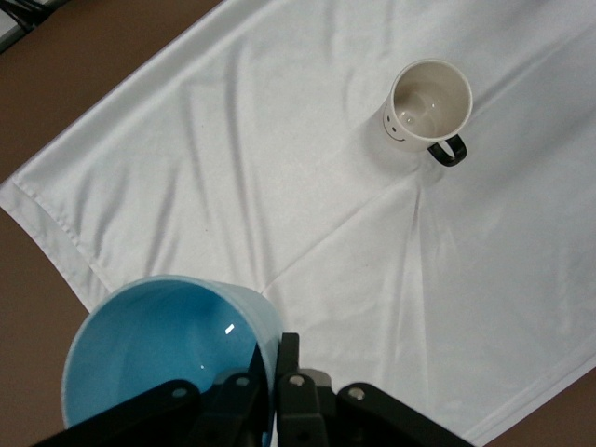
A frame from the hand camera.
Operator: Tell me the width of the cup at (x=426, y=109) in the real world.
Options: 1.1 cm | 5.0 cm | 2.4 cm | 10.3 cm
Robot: 10.3 cm
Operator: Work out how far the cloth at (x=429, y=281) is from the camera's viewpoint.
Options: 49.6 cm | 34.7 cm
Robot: 49.6 cm
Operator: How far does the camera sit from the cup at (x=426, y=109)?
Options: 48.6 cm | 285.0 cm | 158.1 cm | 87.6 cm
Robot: 48.6 cm
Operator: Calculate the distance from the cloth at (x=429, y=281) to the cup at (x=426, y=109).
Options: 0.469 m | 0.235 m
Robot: 0.235 m
